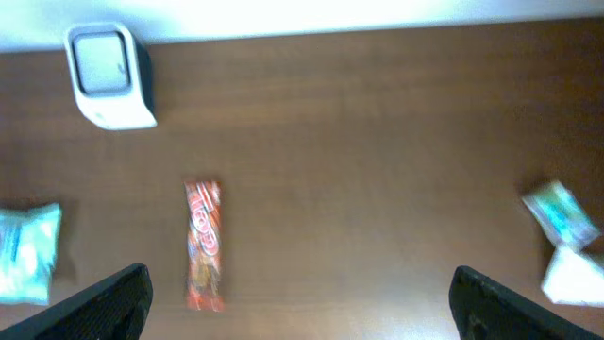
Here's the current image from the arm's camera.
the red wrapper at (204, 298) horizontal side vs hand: left
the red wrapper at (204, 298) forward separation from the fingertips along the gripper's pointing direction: 24 cm
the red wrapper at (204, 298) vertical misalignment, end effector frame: down by 28 cm
